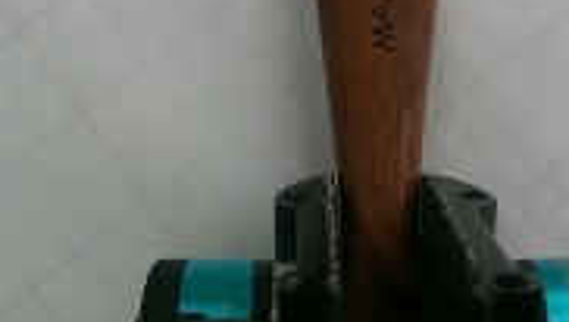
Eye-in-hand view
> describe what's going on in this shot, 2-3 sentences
A brown wooden handle sits between the black jaws of the gripper, running up out of the top of the frame. Dark lettering is partly visible near its top, and there are teal parts on the gripper at either side. The background is a plain pale grey surface with faint lines.
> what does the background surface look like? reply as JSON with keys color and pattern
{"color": "pale grey", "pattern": "faint diagonal lines"}
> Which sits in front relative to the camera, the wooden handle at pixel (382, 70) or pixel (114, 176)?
The wooden handle at pixel (382, 70).
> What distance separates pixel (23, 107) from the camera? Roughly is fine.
~12 centimeters.
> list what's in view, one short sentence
A brown wooden handle, a black gripper with teal parts, and a pale surface behind them.
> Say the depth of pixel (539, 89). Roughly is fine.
~12 centimeters.
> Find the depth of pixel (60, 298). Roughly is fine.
~11 centimeters.
